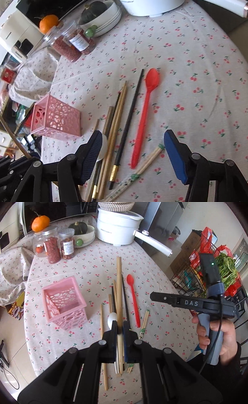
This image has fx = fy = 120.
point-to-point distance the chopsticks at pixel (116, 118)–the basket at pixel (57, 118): 123 millimeters
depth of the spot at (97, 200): 189 millimeters
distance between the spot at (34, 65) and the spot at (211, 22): 784 millimeters
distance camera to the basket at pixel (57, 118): 226 millimeters
